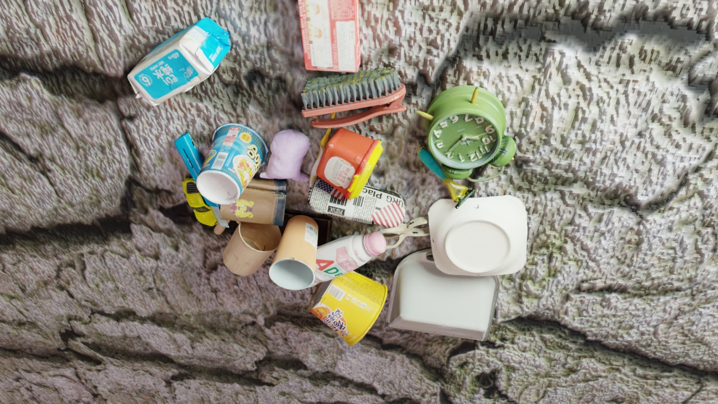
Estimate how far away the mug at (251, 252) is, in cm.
98.3
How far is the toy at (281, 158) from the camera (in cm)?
84.1
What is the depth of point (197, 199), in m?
0.934
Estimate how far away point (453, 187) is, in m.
0.803
